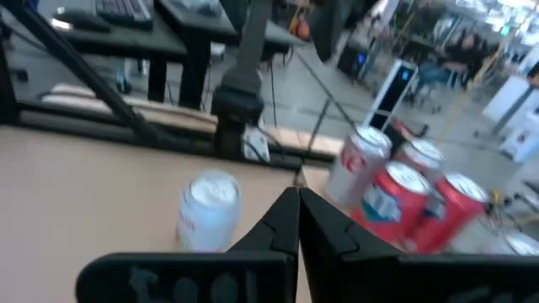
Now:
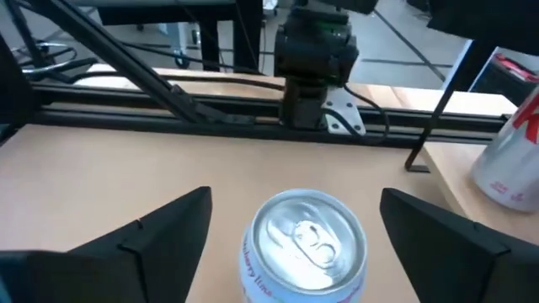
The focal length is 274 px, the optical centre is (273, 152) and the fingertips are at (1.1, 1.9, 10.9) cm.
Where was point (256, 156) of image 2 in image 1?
[191, 166]
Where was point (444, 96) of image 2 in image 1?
[312, 138]
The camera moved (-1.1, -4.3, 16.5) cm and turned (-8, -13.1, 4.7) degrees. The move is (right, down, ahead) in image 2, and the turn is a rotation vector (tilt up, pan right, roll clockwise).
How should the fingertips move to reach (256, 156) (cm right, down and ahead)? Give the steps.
Match in image 1: (191, 166)
Lens distortion: small
With the camera's turn undone = (191, 166) rotated by (8, 13.1, -4.7) degrees = (256, 132)
Shift in y = 132 - 156 = -24 px
Pixels from centre = 132 - 152 = -20 px
Depth = (focal length * move down - pixels from centre * move ahead) / shift = (274 * (-4.3) - (-20) * 16.5) / (-24) = (-1178.2 - (-330)) / (-24) = -848.2 / (-24) = 35.3 cm
Right of the camera = (x - centre x) * depth / focal length = (256 - 273) * 35.3 / 274 = -2.2 cm
Down from the camera = (y - centre y) * depth / focal length = (156 - 152) * 35.3 / 274 = 0.5 cm
Offset = (right, down, depth) - fingertips = (-2.2, 0.5, 35.3) - (1.1, 1.9, 10.9) = (-3.3, -1.4, 24.4) cm
Is that point where the fingertips would close? no
